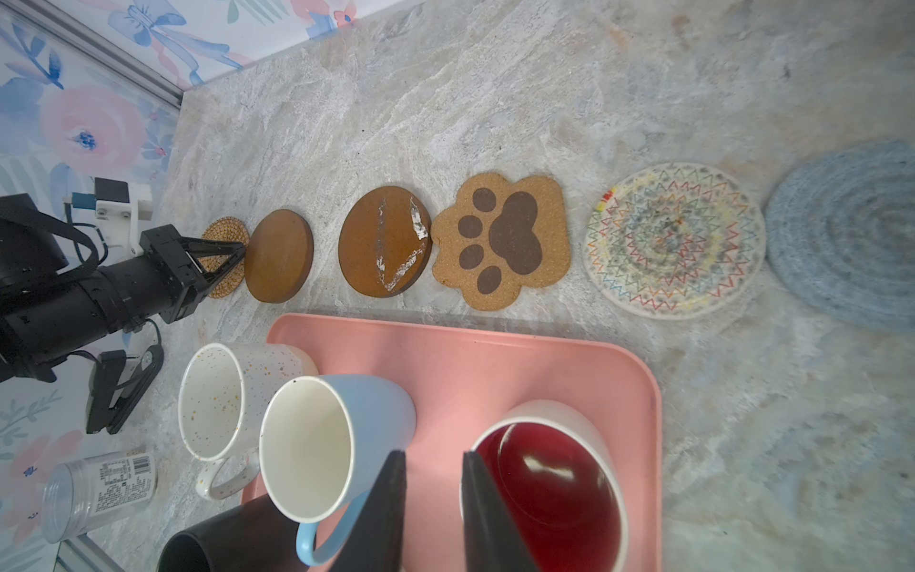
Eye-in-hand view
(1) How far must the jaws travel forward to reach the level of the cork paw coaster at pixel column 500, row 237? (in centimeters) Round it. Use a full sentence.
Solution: Projected onto the approach axis, the distance from the fingertips to the cork paw coaster at pixel column 500, row 237 comes to 21 centimeters.
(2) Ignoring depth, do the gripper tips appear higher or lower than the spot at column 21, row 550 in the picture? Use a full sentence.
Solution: The gripper tips are higher in the picture.
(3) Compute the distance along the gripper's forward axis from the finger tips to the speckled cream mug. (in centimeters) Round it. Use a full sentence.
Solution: Along where the gripper points, the separation between its tips and the speckled cream mug is 14 centimeters.
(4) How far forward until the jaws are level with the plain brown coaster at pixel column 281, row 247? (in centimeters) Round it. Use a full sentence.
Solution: The forward offset of the plain brown coaster at pixel column 281, row 247 from the gripper's fingertips along the tool axis is 31 centimeters.
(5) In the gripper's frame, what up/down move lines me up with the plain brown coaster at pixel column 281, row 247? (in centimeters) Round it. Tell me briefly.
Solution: It's 5 centimeters down in the gripper's frame.
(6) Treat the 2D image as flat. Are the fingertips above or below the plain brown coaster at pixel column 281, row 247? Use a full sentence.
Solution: In the 2D image, the fingertips are below the plain brown coaster at pixel column 281, row 247.
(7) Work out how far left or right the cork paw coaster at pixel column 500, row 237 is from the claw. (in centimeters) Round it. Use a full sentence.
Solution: The off-center distance of the cork paw coaster at pixel column 500, row 237 from the gripper centerline is 5 centimeters to the right.
